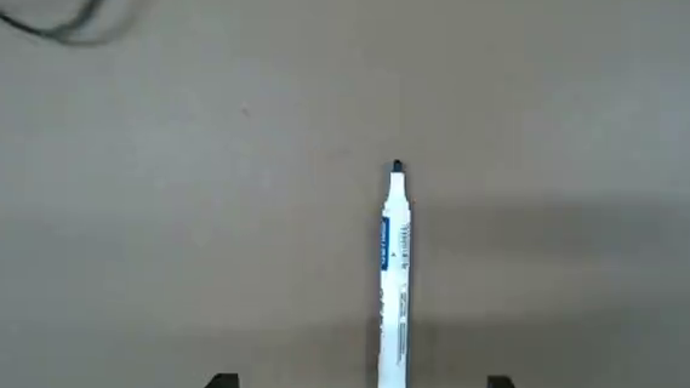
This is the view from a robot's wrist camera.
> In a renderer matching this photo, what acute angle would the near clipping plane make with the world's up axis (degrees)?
84
